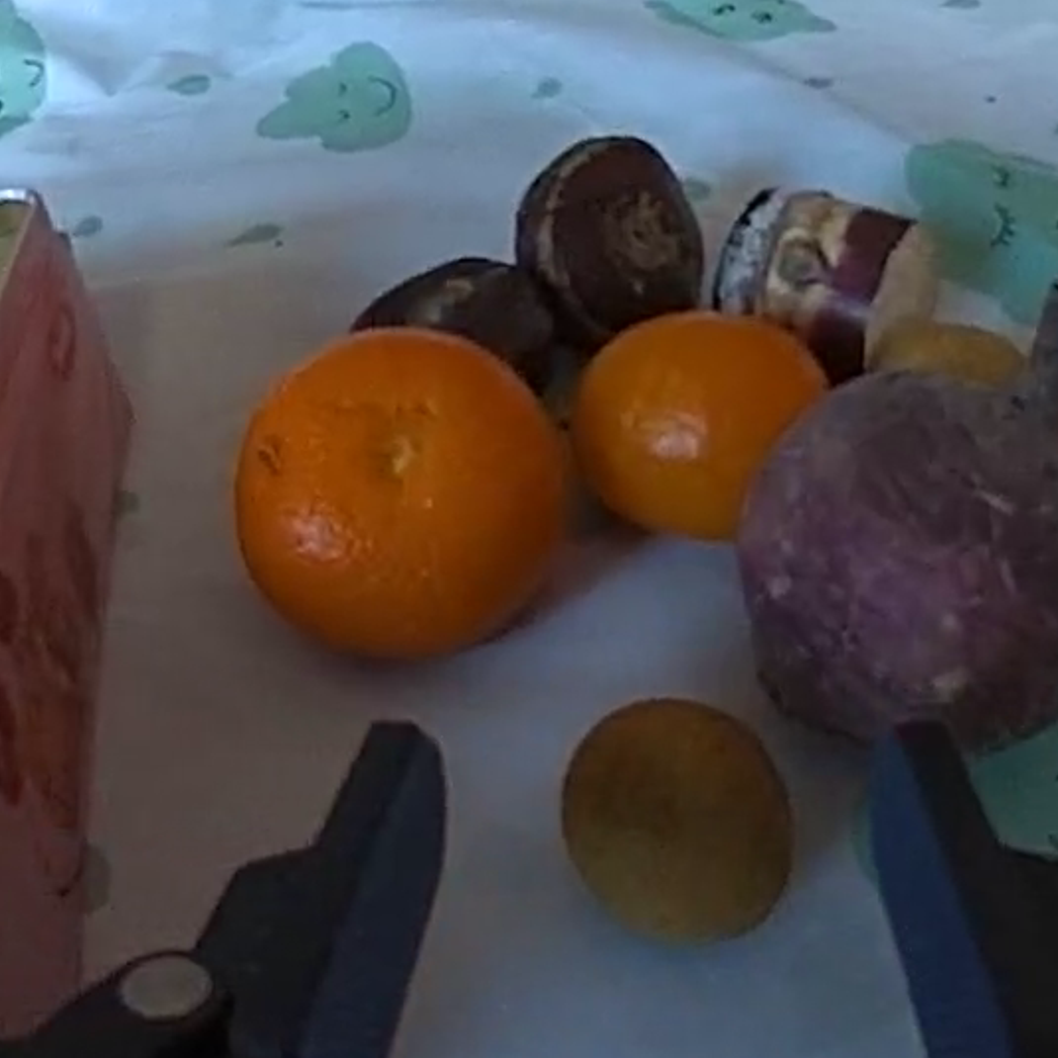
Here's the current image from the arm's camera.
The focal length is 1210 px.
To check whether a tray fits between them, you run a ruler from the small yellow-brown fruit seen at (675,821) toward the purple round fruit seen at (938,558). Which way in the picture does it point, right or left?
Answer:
Right
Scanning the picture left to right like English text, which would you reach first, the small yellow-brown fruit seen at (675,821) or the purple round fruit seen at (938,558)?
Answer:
The small yellow-brown fruit
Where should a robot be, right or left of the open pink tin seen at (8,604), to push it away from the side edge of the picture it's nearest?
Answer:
Left
